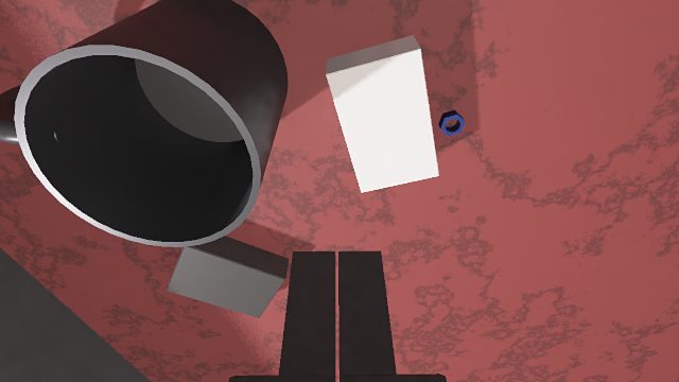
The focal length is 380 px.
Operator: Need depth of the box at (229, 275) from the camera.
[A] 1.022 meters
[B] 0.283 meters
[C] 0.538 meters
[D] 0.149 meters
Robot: [B]
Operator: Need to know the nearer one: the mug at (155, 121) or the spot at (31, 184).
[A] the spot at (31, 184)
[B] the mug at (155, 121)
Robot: [B]
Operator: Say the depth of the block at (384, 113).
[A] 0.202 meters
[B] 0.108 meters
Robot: [A]
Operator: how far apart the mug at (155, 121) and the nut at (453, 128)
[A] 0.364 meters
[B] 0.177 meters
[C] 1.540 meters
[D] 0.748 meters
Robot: [B]
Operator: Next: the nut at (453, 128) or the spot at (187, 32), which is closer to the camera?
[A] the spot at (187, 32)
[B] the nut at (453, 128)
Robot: [A]
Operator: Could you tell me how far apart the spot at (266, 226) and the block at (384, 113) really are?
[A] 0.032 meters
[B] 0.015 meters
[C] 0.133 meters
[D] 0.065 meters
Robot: [C]
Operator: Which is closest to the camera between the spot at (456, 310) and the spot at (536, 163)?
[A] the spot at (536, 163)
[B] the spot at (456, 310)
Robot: [A]
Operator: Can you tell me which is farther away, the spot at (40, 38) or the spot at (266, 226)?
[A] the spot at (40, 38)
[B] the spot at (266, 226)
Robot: [B]
